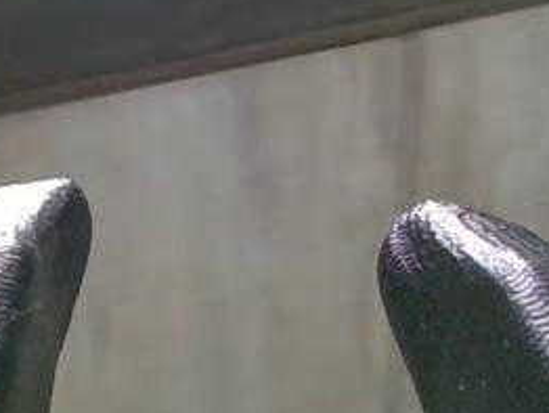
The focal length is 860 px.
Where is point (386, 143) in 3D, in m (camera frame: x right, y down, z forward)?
(0.069, -0.040, 0.544)

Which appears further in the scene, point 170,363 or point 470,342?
point 170,363

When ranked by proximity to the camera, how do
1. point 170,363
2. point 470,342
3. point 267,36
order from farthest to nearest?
point 170,363 → point 267,36 → point 470,342

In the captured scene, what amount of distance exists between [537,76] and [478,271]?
0.511 meters

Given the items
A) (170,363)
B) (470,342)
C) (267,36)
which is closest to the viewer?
(470,342)

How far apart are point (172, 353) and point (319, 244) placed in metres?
0.119

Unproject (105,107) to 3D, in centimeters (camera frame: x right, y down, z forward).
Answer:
(-9.2, -5.4, 45.6)

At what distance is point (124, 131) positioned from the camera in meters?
0.468

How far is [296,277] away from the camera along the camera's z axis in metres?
0.572

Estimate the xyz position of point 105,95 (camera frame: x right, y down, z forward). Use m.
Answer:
(-0.091, -0.060, 0.452)

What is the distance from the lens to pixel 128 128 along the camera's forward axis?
468 millimetres

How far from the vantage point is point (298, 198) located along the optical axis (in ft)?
1.768

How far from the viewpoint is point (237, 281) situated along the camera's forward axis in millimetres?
555

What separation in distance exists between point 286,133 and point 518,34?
160 mm

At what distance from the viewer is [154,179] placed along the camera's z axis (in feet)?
1.613

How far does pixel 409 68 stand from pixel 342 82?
4.4 cm

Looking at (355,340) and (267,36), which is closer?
(267,36)

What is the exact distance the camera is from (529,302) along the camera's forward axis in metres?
0.077

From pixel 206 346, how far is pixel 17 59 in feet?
0.804

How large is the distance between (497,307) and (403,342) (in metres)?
0.025

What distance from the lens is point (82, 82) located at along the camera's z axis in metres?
0.435

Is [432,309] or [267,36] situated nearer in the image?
[432,309]

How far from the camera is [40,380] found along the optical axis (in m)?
0.075
